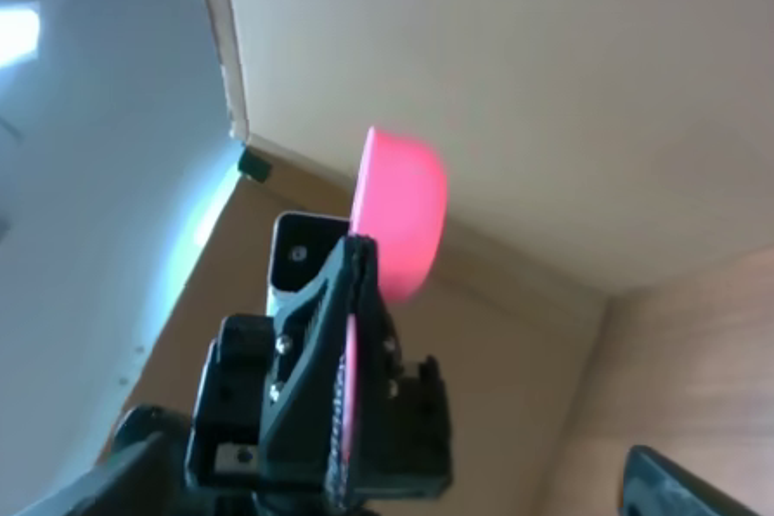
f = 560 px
Tool tip moves 19 centimetres along its heading. Still short of the scoop at [402, 213] afterwards? -> No
What two moves in the plane perpendicular to the gripper's axis would put the TCP in line with the scoop at [402, 213]? A rough figure will do. Say it as you would aloud. -> Zero centimetres to the right; one centimetre up
